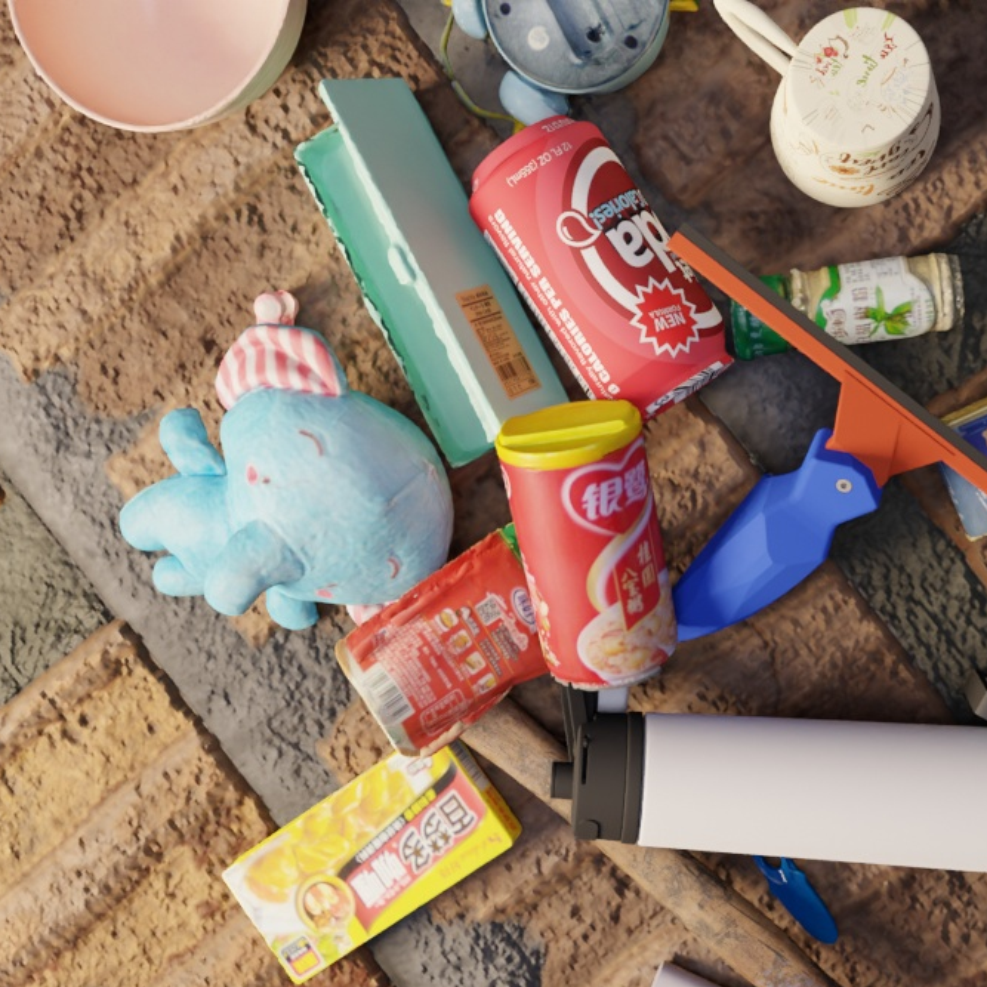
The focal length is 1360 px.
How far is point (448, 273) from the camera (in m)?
0.62
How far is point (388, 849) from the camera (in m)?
0.72
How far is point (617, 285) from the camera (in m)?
0.62
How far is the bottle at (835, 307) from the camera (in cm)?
65.5
